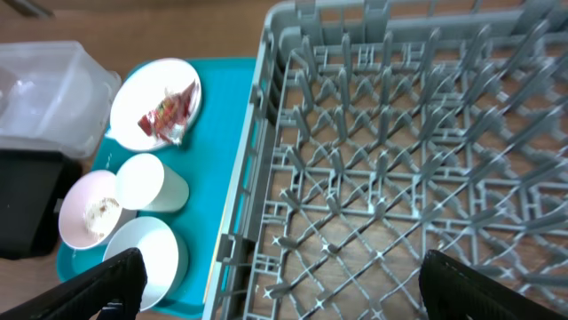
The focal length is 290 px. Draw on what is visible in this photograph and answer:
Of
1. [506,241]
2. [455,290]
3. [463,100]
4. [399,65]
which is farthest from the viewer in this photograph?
[399,65]

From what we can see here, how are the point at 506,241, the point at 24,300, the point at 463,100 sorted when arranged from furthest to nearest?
the point at 24,300, the point at 463,100, the point at 506,241

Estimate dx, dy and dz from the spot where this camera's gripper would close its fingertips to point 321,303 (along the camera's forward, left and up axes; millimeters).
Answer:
(242, -48, -135)

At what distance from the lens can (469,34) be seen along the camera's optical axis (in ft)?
1.268

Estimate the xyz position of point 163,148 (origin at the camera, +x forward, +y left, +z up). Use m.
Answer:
(0.499, 0.204, 0.017)

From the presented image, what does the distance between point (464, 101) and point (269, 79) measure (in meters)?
0.259

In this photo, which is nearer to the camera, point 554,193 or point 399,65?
point 554,193

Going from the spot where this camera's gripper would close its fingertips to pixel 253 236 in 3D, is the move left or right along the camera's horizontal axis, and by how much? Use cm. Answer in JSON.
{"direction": "left", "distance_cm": 3.6}

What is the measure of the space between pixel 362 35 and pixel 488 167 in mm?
246

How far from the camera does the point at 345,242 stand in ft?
1.184

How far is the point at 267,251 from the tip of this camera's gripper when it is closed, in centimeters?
30.9

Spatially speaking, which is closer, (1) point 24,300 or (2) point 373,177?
(2) point 373,177

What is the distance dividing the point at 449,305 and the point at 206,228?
384mm

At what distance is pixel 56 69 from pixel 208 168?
1.393 feet

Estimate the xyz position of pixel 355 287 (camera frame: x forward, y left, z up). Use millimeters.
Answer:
(344, -89, -155)

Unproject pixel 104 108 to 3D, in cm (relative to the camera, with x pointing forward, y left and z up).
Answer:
(55.6, 34.4, 9.7)

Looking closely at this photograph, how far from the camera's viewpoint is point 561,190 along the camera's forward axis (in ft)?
1.035

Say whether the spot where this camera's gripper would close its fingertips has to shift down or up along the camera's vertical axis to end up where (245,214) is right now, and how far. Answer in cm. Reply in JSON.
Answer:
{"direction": "down", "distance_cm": 3.3}

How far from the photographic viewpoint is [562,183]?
31.6cm

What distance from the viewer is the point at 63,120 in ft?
1.564

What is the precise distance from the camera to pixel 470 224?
1.064 feet

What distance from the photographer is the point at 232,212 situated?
319mm

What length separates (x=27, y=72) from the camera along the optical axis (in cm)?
63.3

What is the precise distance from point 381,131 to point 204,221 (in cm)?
28.0

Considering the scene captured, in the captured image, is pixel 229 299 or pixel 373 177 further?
pixel 373 177

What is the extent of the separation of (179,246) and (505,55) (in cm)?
51.1

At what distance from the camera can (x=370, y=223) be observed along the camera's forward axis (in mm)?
360
